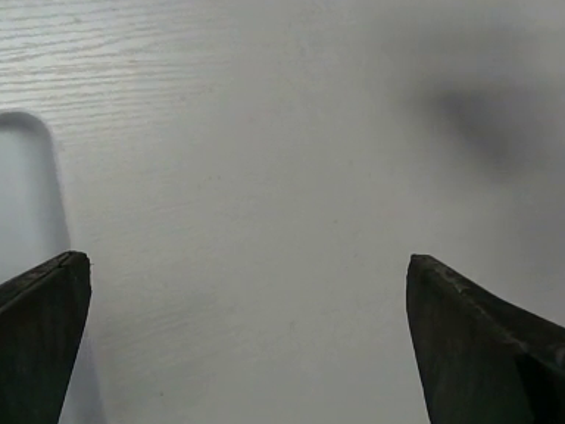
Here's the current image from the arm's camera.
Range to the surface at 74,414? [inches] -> 12.9
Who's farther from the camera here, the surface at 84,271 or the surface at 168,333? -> surface at 168,333
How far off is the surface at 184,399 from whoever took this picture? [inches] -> 14.3
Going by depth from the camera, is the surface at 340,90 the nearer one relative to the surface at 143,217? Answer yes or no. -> no
